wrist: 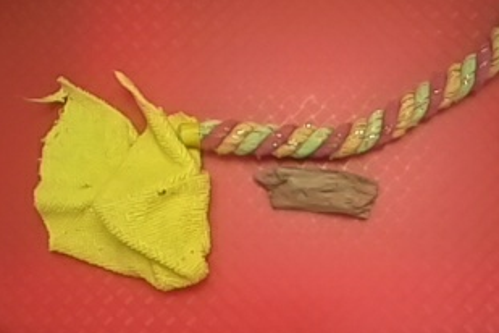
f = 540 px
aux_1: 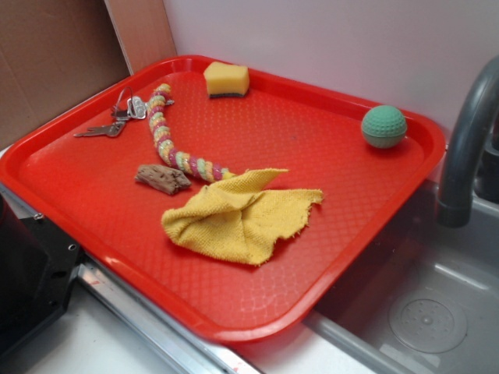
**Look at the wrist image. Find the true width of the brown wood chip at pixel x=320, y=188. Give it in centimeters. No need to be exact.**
Roughly 2cm

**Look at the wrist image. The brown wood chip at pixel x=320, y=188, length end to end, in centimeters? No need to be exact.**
Roughly 7cm

